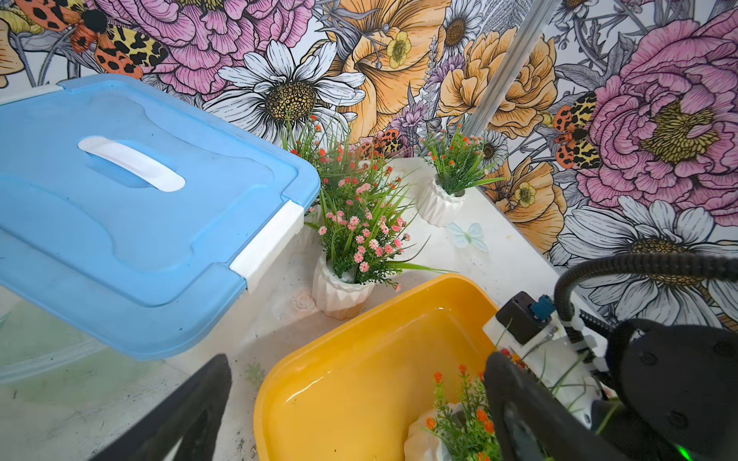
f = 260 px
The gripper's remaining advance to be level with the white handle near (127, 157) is 19.5 cm.
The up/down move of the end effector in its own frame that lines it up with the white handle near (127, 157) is 2.6 cm up.
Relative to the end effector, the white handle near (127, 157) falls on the left.
